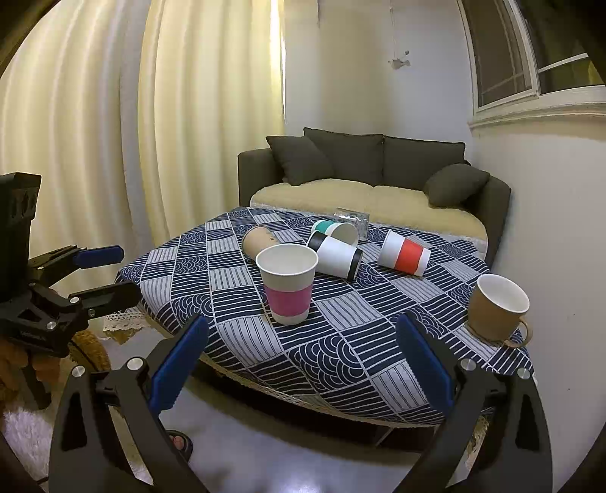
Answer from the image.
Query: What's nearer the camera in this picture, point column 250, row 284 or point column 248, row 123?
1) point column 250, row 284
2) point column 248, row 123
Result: 1)
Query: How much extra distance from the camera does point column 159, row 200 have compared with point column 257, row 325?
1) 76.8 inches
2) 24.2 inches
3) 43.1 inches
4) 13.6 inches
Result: 2)
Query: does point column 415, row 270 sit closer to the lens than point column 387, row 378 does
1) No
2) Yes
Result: 1)
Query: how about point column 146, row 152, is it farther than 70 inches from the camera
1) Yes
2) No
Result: 2)
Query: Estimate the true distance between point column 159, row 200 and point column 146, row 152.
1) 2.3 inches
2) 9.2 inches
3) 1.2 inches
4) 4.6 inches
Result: 2)
